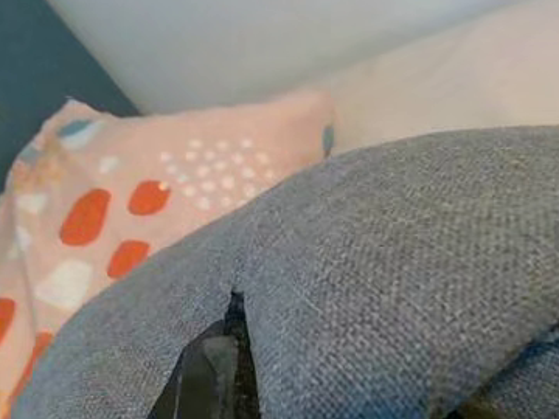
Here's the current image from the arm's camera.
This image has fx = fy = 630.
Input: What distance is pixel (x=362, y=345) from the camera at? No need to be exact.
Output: 67 mm.
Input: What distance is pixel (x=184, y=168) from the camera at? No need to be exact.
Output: 629 mm.
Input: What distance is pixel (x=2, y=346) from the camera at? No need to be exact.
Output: 526 mm.
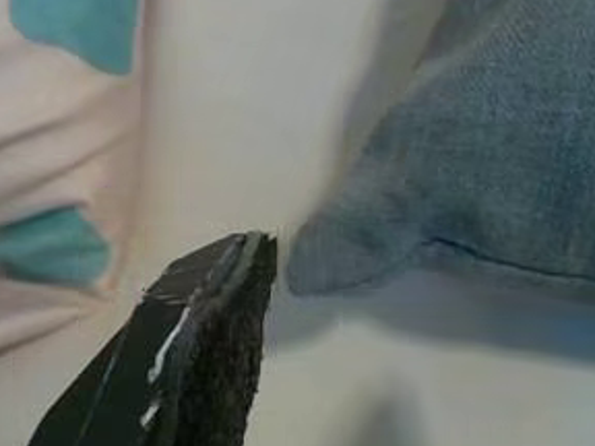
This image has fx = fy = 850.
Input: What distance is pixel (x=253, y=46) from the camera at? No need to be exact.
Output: 269 mm.
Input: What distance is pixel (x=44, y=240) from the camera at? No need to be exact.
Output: 234 mm.
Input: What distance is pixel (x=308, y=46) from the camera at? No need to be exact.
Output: 265 mm.
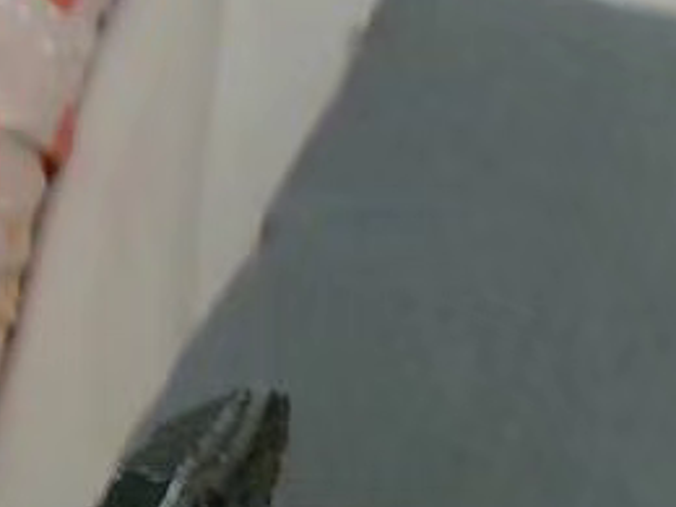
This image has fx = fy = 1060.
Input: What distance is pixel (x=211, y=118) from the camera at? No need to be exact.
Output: 634 mm.
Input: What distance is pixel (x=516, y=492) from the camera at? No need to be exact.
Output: 338 mm.
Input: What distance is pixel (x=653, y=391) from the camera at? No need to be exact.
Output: 357 mm.
